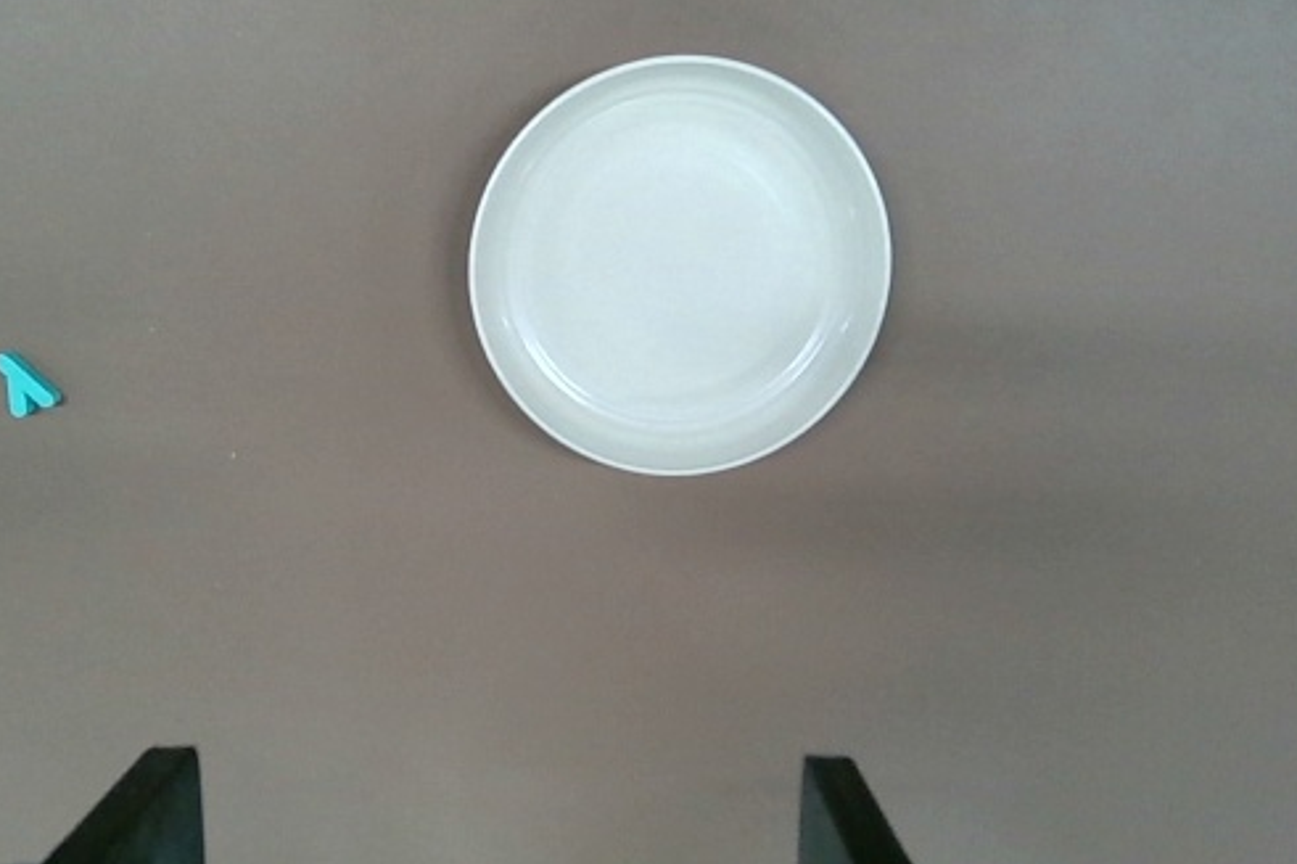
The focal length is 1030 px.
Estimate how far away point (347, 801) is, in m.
0.586
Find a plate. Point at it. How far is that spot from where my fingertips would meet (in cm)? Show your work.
Where the fingertips would meet: at (510, 777), depth ≈ 16.4 cm
Plate: at (685, 257), depth ≈ 49.5 cm
Forward = object depth - fingertip depth = 49.5 - 16.4 = 33.1 cm
Right of the fingertips ≈ 6.3 cm
Down from the fingertips ≈ -13.1 cm
Distance = sqrt(forward^2 + right^2 + down^2) = sqrt(33.1^2 + 6.3^2 + (-13.1)^2) = 36.2 cm
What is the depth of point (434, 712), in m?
0.569
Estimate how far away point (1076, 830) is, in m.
0.592
